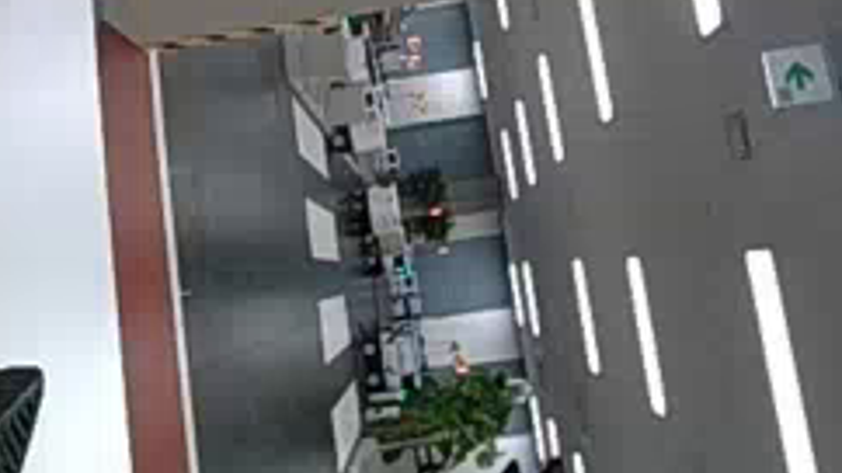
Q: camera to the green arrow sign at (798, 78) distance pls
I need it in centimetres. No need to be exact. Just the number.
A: 287
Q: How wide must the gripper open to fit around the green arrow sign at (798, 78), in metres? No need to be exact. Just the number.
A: 0.23
